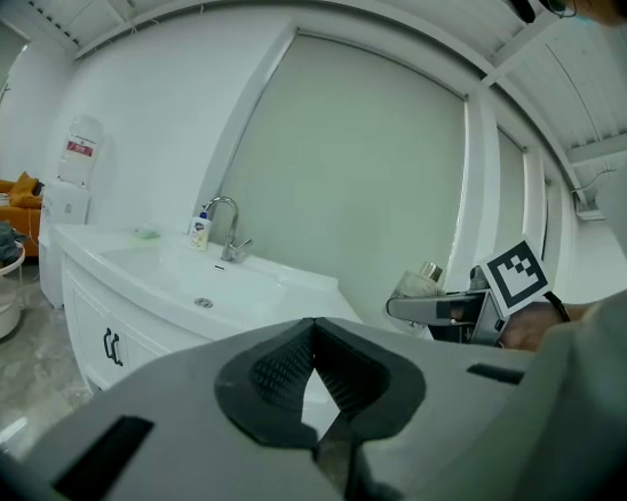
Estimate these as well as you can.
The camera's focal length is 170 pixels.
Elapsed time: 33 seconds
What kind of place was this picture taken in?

It is an indoor room with white walls and a white washbasin.

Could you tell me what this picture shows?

A wide-angle view past dark gripper jaws shows a white sink with a curved metal faucet and a pump bottle, a large pale panel behind it, and another device with a black-and-white square marker on the right.

Depth estimate for the sink counter located at x=172, y=273, please.

About 612 millimetres.

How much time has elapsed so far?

33 seconds have elapsed.

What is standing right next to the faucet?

A pump bottle with a white and dark blue top is next to the faucet.

